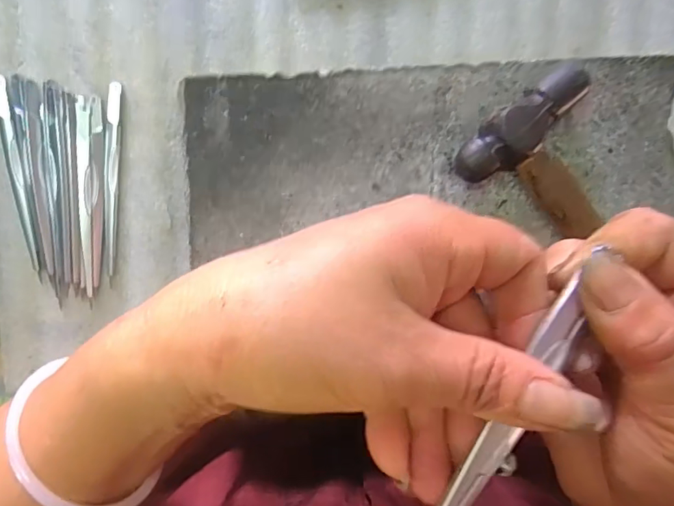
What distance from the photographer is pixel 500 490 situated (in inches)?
10.09

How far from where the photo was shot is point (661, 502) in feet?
0.570

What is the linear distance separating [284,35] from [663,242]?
20.1 cm

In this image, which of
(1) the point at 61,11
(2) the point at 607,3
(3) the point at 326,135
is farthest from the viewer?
(2) the point at 607,3

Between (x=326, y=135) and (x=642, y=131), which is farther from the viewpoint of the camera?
(x=642, y=131)

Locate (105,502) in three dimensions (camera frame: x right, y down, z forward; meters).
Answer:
(-0.087, 0.093, 0.181)

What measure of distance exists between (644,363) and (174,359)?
0.134 meters

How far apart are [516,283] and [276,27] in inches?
7.54

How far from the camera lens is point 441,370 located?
0.143 meters

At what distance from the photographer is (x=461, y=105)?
0.241 m

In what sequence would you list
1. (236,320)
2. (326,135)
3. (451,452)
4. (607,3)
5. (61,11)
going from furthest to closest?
(607,3)
(61,11)
(326,135)
(451,452)
(236,320)

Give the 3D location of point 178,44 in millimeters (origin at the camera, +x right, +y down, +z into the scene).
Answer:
(-86, -112, 267)

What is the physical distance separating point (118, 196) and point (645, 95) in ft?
0.872

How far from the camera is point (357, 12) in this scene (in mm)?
282

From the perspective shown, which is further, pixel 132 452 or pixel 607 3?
pixel 607 3

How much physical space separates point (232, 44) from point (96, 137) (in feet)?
0.291

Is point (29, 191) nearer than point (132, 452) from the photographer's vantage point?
No

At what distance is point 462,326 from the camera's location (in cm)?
17.2

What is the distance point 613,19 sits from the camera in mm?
308

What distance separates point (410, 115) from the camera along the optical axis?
0.775 feet

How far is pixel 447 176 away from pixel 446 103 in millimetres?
33

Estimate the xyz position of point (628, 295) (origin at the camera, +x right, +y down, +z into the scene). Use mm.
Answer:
(84, 12, 159)

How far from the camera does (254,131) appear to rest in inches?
8.87
